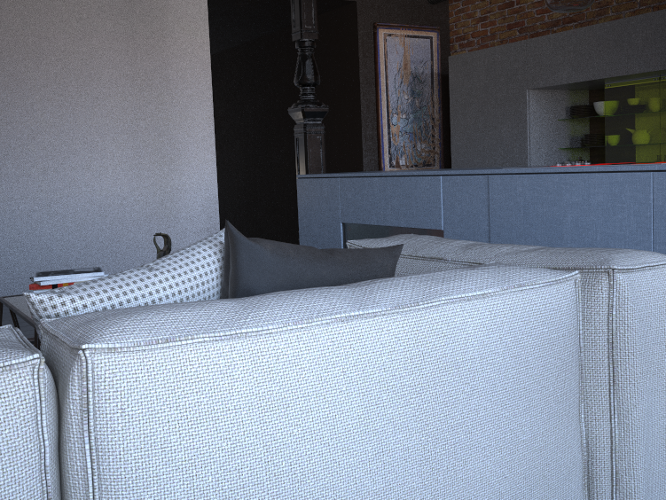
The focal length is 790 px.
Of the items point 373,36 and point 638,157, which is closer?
point 638,157

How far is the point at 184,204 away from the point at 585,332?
5.27 metres

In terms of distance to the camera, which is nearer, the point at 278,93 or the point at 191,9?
the point at 191,9

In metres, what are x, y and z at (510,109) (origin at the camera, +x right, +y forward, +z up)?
(1.43, 6.34, 1.14)

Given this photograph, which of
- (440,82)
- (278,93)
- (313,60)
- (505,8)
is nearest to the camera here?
(313,60)

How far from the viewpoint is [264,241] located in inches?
62.1

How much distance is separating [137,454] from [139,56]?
223 inches

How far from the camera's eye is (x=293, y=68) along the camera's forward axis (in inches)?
334

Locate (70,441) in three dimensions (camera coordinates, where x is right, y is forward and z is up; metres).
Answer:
(-0.37, 1.12, -0.27)

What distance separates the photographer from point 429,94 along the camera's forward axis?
25.6ft

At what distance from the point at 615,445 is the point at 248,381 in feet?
2.92

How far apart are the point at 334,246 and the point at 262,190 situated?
5.11 metres

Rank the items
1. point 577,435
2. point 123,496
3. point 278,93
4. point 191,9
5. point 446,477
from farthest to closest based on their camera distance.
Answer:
point 278,93 > point 191,9 > point 577,435 > point 446,477 > point 123,496

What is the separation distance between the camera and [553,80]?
233 inches

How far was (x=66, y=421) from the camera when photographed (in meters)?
1.12

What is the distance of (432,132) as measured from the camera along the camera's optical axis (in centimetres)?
784

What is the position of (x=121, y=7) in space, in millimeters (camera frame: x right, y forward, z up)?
(-1678, 6210, 1928)

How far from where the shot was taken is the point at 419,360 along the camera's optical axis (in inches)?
54.1

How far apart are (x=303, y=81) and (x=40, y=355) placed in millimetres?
4040

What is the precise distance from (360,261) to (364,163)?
5.88 metres

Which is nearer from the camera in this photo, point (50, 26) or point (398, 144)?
point (50, 26)

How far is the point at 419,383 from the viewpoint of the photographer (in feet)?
4.49

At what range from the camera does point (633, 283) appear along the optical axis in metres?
1.66
